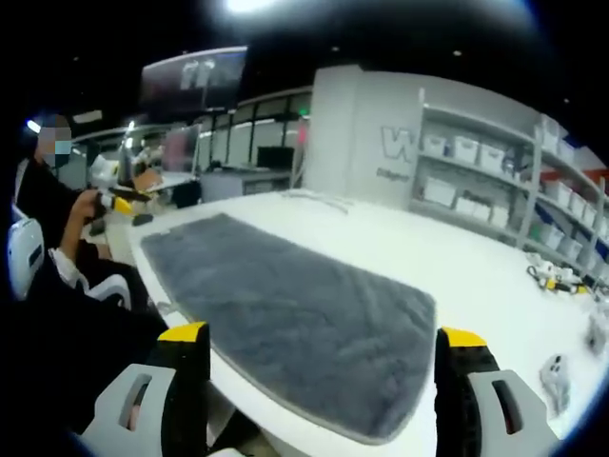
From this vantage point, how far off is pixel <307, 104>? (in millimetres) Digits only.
3384
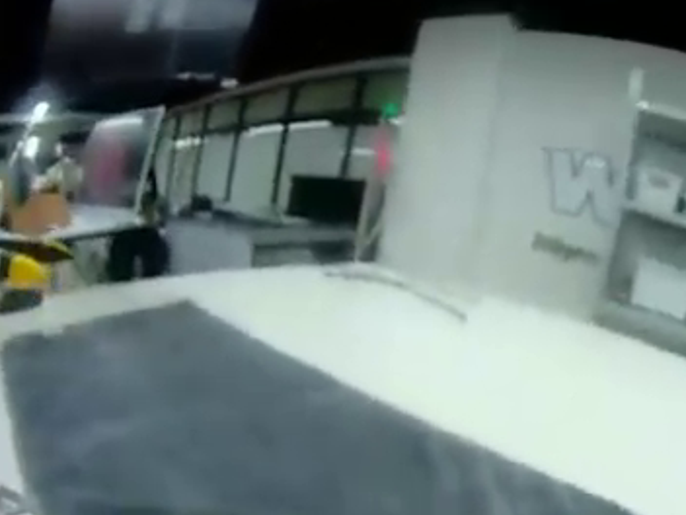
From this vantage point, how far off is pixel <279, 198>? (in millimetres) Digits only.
4847
